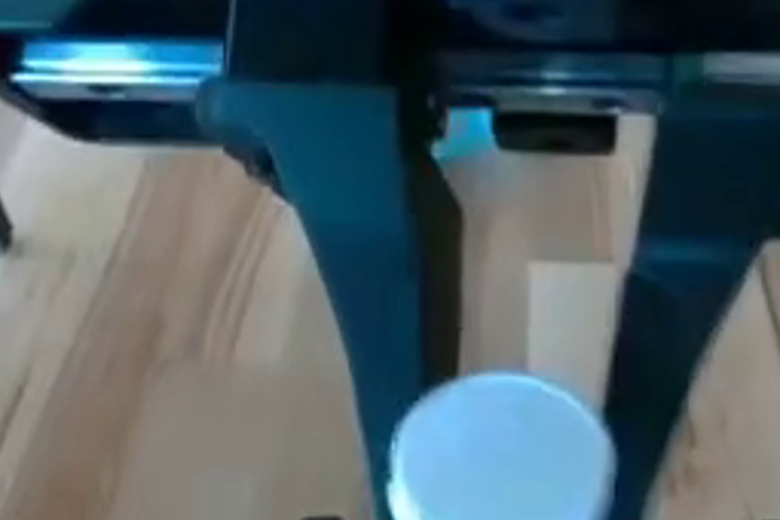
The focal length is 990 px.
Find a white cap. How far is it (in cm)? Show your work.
Position in the image: (506, 460)
Opposite edges: (393, 474), (610, 474)
Span in the image = 610 - 393 = 217 px
Real span ≈ 2.5 cm
Depth = focal length × real span / span in the image = 990 × 2.5 / 217 = 11.4 cm
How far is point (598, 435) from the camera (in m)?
0.116
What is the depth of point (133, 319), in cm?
36.3
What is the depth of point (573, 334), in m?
0.358
